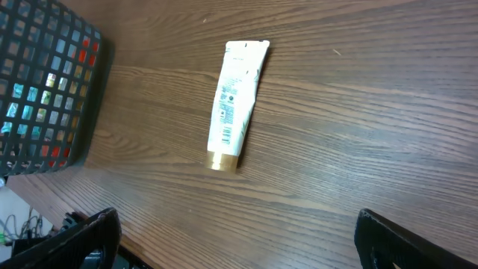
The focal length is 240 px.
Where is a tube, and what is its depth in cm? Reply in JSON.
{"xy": [244, 55], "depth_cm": 38.4}
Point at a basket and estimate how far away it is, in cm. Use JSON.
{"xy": [57, 51], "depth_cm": 48.2}
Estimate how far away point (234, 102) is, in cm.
36.7
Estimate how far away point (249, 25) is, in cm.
42.6
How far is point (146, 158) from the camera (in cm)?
49.0
